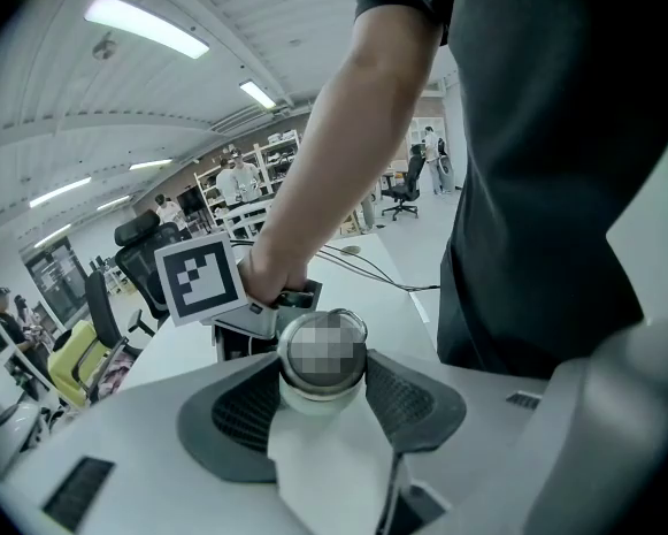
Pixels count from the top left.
Seen from the camera, the spot at (442, 193) lies at a depth of 12 feet.
From the lens, the spot at (361, 300) is about 1 foot away.
Of the spot at (390, 327) and the spot at (453, 172), the lower depth value goes to the spot at (390, 327).
